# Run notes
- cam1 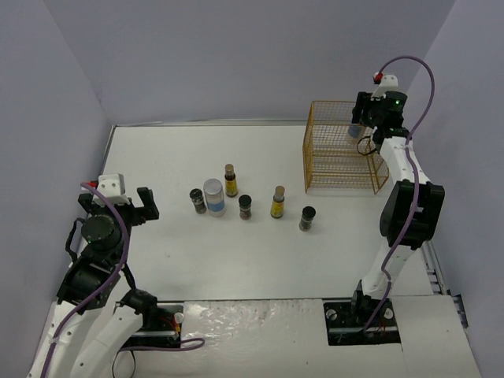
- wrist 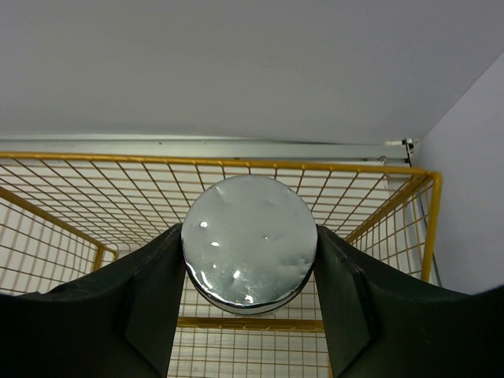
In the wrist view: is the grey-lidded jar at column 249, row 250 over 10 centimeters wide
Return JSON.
{"value": false}
